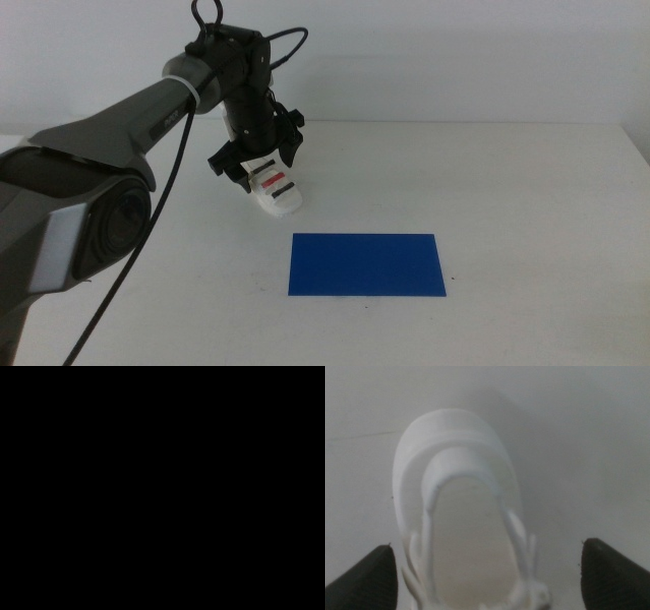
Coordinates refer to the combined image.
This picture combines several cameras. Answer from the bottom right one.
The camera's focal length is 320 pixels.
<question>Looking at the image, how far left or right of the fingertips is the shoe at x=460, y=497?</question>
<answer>left 13 millimetres</answer>
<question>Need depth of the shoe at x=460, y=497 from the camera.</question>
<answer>128 millimetres</answer>
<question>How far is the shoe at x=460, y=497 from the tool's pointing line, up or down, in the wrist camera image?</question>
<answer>up 18 millimetres</answer>
